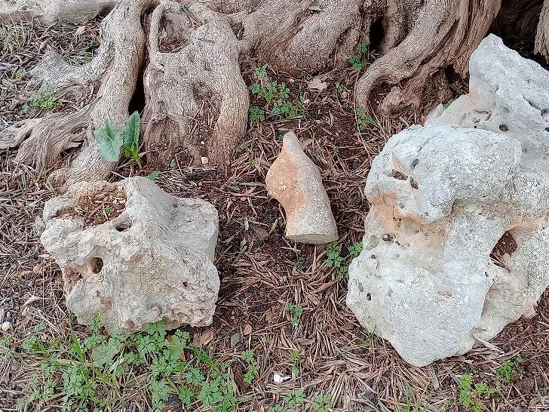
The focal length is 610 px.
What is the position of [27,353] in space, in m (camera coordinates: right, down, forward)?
(-0.99, 0.59, 2.64)

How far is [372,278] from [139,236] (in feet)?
2.92

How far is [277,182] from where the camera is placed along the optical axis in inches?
108

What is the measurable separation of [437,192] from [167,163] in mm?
1468

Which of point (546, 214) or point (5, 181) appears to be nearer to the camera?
point (546, 214)

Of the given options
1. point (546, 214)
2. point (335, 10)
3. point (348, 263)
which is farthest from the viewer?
point (335, 10)

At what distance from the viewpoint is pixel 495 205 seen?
215 cm

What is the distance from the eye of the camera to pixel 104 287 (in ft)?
8.03

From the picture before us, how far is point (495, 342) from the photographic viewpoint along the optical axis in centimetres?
248

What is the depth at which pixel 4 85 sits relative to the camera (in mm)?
3474

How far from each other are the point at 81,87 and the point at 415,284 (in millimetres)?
2149

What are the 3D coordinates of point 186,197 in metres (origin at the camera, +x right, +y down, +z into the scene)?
(-0.40, -0.04, 2.88)

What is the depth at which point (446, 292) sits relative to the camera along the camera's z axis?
216cm

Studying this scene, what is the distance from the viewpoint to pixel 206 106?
3072 mm

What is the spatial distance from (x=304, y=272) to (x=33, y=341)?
44.6 inches

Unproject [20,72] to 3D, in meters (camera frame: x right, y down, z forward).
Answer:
(-1.37, -0.73, 3.50)

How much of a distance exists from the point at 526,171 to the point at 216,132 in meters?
1.53

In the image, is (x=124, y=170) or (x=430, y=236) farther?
(x=124, y=170)

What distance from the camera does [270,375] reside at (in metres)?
2.49

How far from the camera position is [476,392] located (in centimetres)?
237

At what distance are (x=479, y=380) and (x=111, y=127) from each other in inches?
76.5

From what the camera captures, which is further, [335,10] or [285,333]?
[335,10]

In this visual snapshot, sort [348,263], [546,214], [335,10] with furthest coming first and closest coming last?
[335,10]
[348,263]
[546,214]
